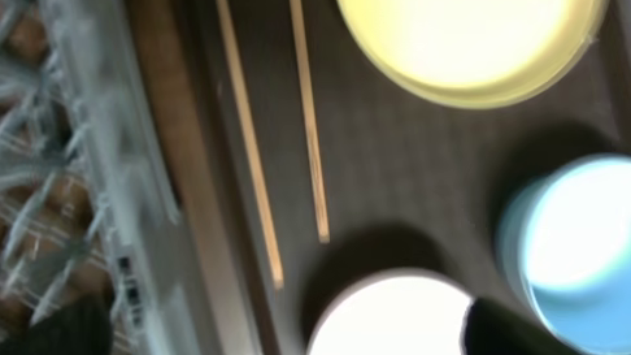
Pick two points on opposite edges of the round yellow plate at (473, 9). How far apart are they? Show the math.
Physical size ≈ 17.6 cm
Opposite edges: (347, 22), (599, 22)
Apparent size = 599 - 347 = 252 px
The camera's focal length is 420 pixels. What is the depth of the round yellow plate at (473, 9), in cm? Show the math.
Depth = focal length × physical size / apparent size = 420 × 17.6 / 252 = 29.3 cm
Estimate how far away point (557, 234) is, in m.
0.292
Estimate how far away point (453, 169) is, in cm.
29.2
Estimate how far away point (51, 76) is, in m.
0.259
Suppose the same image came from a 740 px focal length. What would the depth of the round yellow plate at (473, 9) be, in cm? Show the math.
Depth = focal length × physical size / apparent size = 740 × 17.6 / 252 = 51.7 cm
